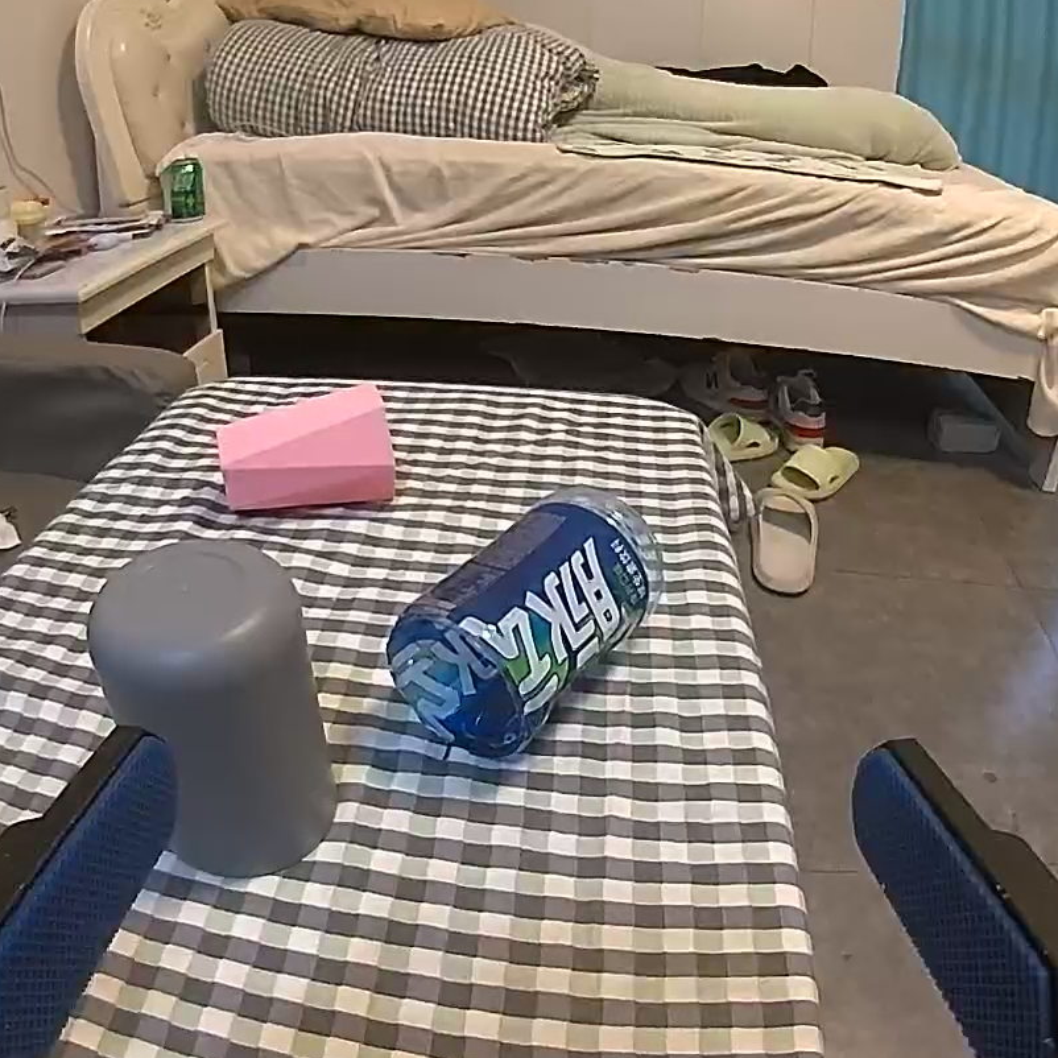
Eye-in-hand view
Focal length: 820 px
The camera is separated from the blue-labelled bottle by twenty-eight centimetres.
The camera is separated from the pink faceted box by forty-four centimetres.
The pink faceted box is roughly six centimetres across.
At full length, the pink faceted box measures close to ten centimetres.
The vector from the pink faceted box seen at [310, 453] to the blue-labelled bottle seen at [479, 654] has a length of twenty centimetres.
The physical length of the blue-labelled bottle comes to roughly twelve centimetres.
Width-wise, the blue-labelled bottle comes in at six centimetres.
